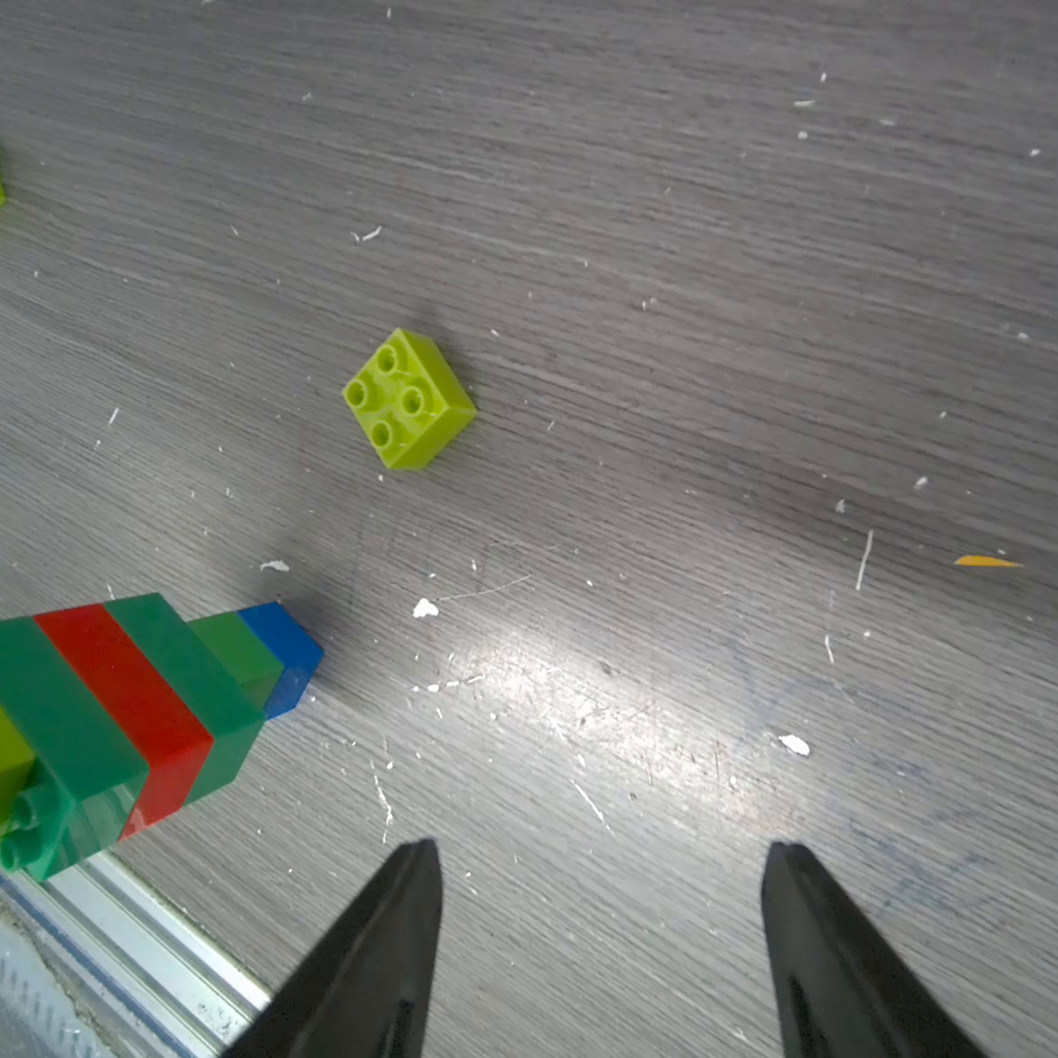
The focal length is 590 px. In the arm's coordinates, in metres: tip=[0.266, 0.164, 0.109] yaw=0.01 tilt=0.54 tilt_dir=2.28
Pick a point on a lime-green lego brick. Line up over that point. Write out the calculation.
Lime-green lego brick: pixel (411, 406)
Spot straight below the gripper: (733, 688)
Gap right in the image: about -0.106 m
Gap up in the image: about 0.085 m
Image right, in the arm's axes = (cos(yaw), sin(yaw)) = (cos(0.01), sin(0.01)) = (1.000, 0.010)
Image up, in the arm's axes = (-sin(yaw), cos(yaw)) = (-0.010, 1.000)
Move = gap right * image right + gap up * image up = -0.106 * (1.000, 0.010) + 0.085 * (-0.010, 1.000) = (-0.107, 0.084) m
Goal = tip + move = (0.266, 0.164) + (-0.107, 0.084) = (0.159, 0.248) m
Distance to move = sqrt((-0.107)^2 + 0.084^2) = 0.136 m
Lined up before the move (within 0.02 m)? 0.136 >= 0.02, so no
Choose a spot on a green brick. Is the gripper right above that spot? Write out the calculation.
Green brick: pixel (170, 644)
Spot straight below the gripper: (733, 688)
Gap right in the image: about -0.180 m
Gap up in the image: about 0.009 m
Image right, in the arm's axes = (cos(yaw), sin(yaw)) = (cos(0.01), sin(0.01)) = (1.000, 0.010)
Image up, in the arm's axes = (-sin(yaw), cos(yaw)) = (-0.010, 1.000)
Move = gap right * image right + gap up * image up = -0.180 * (1.000, 0.010) + 0.009 * (-0.010, 1.000) = (-0.180, 0.007) m
Goal = tip + move = (0.266, 0.164) + (-0.180, 0.007) = (0.086, 0.171) m
Distance to move = sqrt((-0.180)^2 + 0.007^2) = 0.180 m
Lined up (within 0.02 m)? 0.180 >= 0.02, so no
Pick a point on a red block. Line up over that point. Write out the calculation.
Red block: pixel (170, 736)
Spot straight below the gripper: (733, 688)
Gap right in the image: about -0.157 m
Gap up in the image: about -0.012 m
Image right, in the arm's axes = (cos(yaw), sin(yaw)) = (cos(0.01), sin(0.01)) = (1.000, 0.010)
Image up, in the arm's axes = (-sin(yaw), cos(yaw)) = (-0.010, 1.000)
Move = gap right * image right + gap up * image up = -0.157 * (1.000, 0.010) + (-0.012) * (-0.010, 1.000) = (-0.157, -0.014) m
Goal = tip + move = (0.266, 0.164) + (-0.157, -0.014) = (0.109, 0.150) m
Distance to move = sqrt((-0.157)^2 + (-0.014)^2) = 0.158 m
Lined up before the move (within 0.02 m)? 0.158 >= 0.02, so no
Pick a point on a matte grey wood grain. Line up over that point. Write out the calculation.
Matte grey wood grain: pixel (975, 306)
Spot straight below the gripper: (733, 688)
Gap right in the image: about 0.063 m
Gap up in the image: about 0.104 m
Image right, in the arm's axes = (cos(yaw), sin(yaw)) = (cos(0.01), sin(0.01)) = (1.000, 0.010)
Image up, in the arm's axes = (-sin(yaw), cos(yaw)) = (-0.010, 1.000)
Move = gap right * image right + gap up * image up = 0.063 * (1.000, 0.010) + 0.104 * (-0.010, 1.000) = (0.062, 0.105) m
Goal = tip + move = (0.266, 0.164) + (0.062, 0.105) = (0.328, 0.269) m
Distance to move = sqrt(0.062^2 + 0.105^2) = 0.122 m
Lined up before the move (within 0.02 m)? 0.122 >= 0.02, so no
